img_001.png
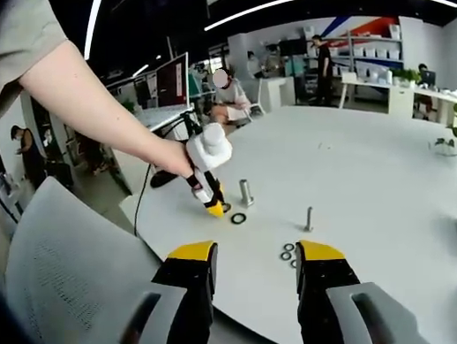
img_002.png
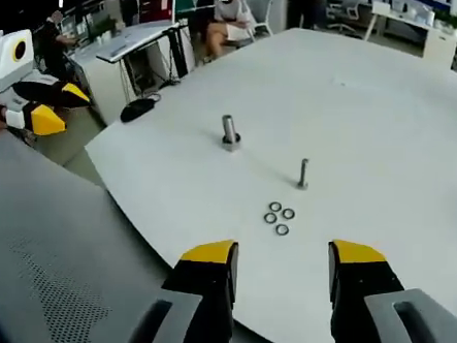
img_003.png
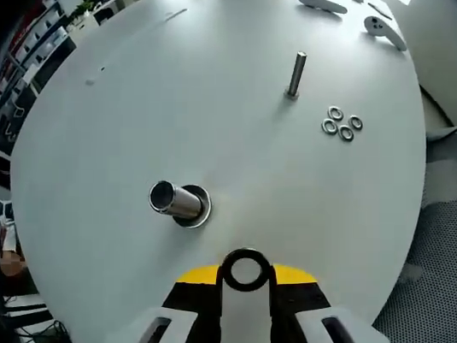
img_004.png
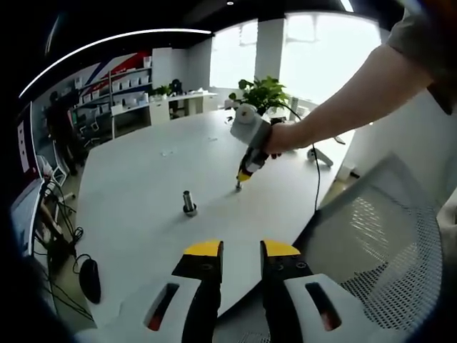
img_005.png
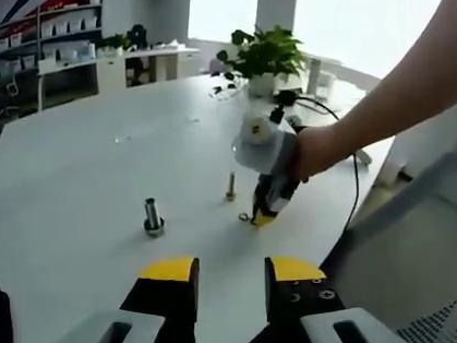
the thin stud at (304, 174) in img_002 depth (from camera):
11 inches
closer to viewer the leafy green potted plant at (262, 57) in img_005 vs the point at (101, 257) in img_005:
The point at (101, 257) in img_005
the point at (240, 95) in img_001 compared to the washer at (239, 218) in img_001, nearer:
The washer at (239, 218) in img_001
